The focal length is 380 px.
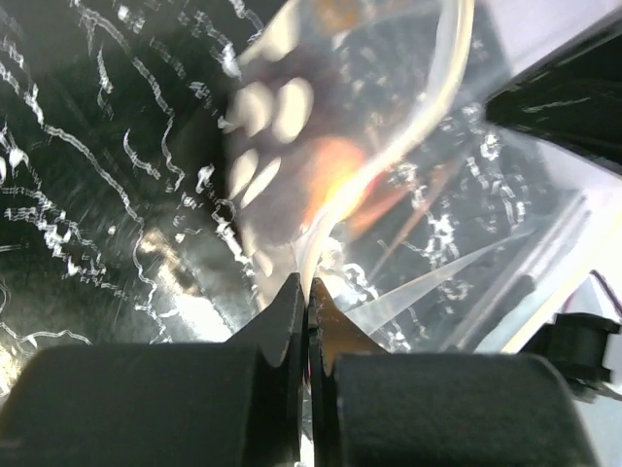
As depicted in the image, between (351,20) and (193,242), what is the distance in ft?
0.91

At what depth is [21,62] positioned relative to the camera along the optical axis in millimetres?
249

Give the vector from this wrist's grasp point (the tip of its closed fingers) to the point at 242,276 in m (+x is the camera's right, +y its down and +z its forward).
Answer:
(-0.058, 0.015, 0.177)

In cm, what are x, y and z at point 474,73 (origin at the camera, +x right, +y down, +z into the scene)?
(21.1, -21.2, 48.8)

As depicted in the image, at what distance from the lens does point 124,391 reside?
0.03m

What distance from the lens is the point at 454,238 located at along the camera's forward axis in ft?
1.53

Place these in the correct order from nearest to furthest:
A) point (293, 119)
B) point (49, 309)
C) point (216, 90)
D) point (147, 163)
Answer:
point (49, 309) → point (147, 163) → point (216, 90) → point (293, 119)

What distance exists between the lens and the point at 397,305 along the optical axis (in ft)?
1.37

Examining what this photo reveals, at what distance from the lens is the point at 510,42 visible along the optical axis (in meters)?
0.53

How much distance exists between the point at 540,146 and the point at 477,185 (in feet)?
0.55

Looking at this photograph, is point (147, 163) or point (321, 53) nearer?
point (147, 163)

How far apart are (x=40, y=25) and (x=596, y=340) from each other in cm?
55.0

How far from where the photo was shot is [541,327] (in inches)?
18.07

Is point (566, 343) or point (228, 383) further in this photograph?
point (566, 343)

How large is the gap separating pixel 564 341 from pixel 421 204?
21.4 cm

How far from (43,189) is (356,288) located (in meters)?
0.28

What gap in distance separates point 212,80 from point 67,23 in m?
0.10

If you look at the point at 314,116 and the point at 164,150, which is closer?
the point at 164,150

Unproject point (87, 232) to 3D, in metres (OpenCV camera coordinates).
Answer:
(-0.160, -0.004, 0.268)

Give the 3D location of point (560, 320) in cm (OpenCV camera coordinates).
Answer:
(28.2, 9.5, 42.7)

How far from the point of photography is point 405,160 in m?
0.42

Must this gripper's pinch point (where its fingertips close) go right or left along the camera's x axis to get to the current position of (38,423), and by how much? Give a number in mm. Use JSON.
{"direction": "left", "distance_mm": 21}

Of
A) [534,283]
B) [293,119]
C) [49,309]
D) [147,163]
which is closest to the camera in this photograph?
[49,309]

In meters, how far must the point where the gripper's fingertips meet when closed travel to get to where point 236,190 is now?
0.20

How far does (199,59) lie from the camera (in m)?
0.31

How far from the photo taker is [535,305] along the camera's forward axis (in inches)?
21.15

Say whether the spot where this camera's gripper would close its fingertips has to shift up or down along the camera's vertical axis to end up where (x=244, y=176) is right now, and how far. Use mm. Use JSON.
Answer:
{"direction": "up", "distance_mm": 71}
